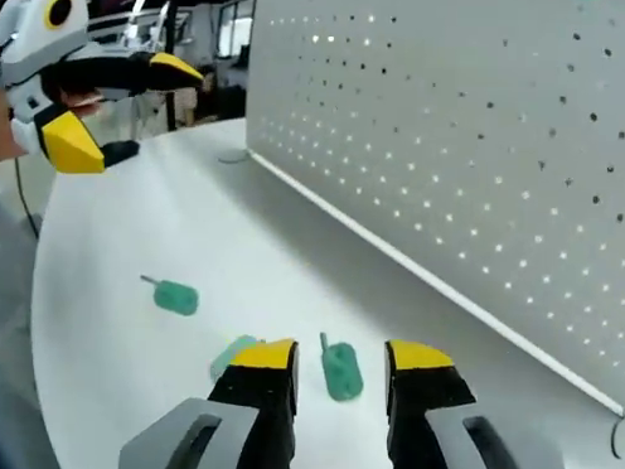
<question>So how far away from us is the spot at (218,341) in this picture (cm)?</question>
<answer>18.5 cm</answer>
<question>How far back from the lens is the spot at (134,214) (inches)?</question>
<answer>11.4 in</answer>
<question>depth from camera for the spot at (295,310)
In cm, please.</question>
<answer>21.7 cm</answer>
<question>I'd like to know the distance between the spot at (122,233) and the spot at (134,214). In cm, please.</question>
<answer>3.8 cm</answer>
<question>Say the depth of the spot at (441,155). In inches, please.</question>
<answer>7.6 in</answer>
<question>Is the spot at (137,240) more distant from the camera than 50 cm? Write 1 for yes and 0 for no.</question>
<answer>0</answer>
